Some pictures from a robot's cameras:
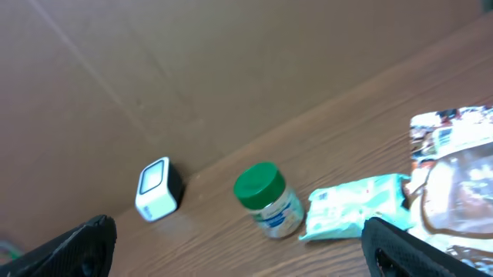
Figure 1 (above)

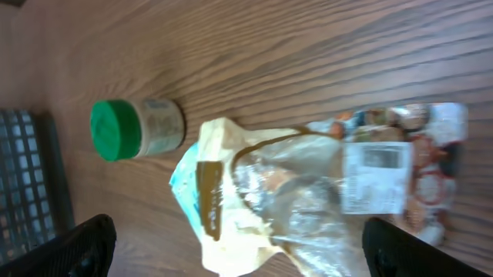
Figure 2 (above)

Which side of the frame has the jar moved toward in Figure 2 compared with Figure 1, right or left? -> Left.
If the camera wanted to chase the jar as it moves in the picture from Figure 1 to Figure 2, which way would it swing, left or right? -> Left.
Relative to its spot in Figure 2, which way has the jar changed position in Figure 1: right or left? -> Right.
